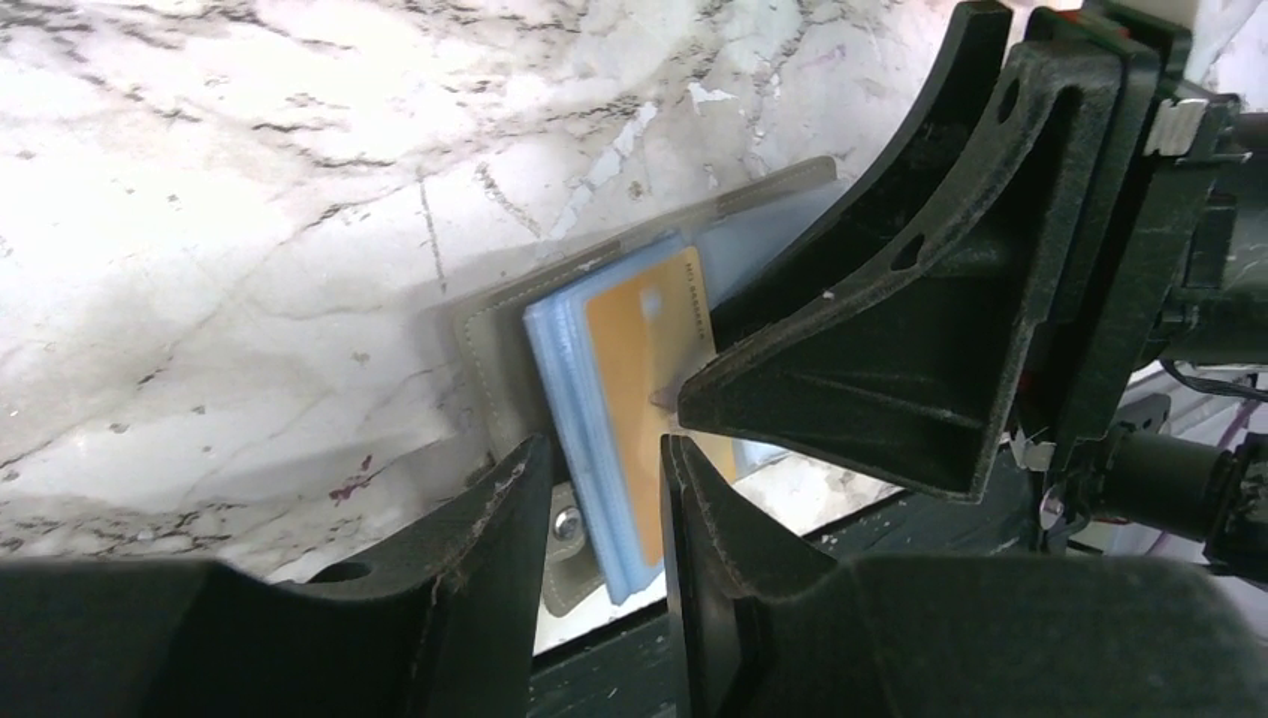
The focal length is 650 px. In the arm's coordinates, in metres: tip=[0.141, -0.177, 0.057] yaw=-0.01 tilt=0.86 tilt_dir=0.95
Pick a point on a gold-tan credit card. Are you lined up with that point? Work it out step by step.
Gold-tan credit card: pixel (646, 397)
Spot straight below the gripper: (562, 424)
Gap right in the picture: about 0.027 m
Gap up in the picture: about 0.003 m
Picture right, in the arm's axes = (cos(yaw), sin(yaw)) = (cos(-0.01), sin(-0.01)) = (1.000, -0.010)
Picture up, in the arm's axes = (-sin(yaw), cos(yaw)) = (0.010, 1.000)
Move = gap right * picture right + gap up * picture up = 0.027 * (1.000, -0.010) + 0.003 * (0.010, 1.000) = (0.027, 0.003) m
New position = tip + move = (0.141, -0.177) + (0.027, 0.003) = (0.168, -0.174) m
Length of the move = sqrt(0.027^2 + 0.003^2) = 0.027 m
Lined up (within 0.02 m)? 0.027 >= 0.02, so no
